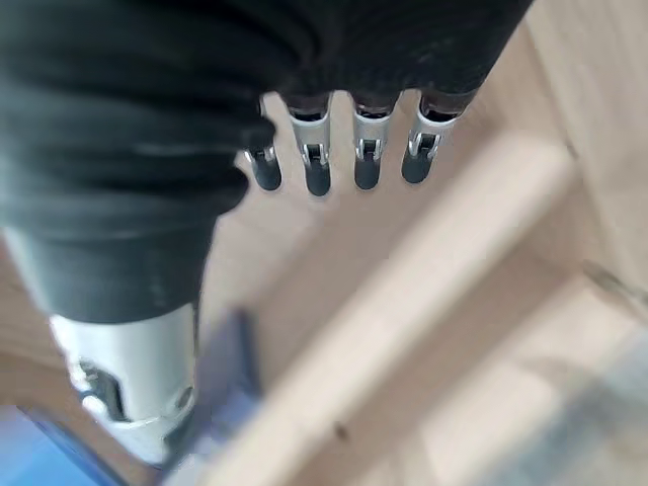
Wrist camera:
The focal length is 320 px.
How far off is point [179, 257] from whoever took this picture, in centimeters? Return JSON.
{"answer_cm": 8.0}
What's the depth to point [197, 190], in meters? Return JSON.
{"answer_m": 0.068}
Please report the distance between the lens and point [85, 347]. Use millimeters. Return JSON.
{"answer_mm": 102}
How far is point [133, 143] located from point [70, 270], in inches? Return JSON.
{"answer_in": 1.4}
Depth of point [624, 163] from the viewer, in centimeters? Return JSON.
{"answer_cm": 25.1}
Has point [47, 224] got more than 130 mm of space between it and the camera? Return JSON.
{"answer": false}
